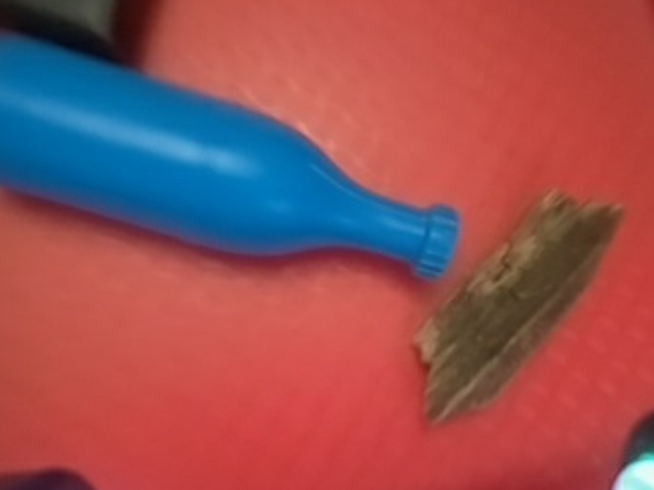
> Depth of the wood chip at x=515, y=301 from the viewer, in inches? Format: JSON
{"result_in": 7.7}
> Depth to the blue bottle at x=182, y=170, please. (Unit: inches) Format: JSON
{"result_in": 6.7}
> how far the blue bottle at x=182, y=170 from the wood chip at x=515, y=301
(Unit: inches) Format: JSON
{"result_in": 4.0}
> Find the real distance, not the image one, between point x=428, y=160 and point x=469, y=196. (Unit: inches) Format: JSON
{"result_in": 0.7}
> How far apart, point to point, are point x=493, y=351 and point x=485, y=422, in inches? Format: JSON
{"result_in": 0.9}
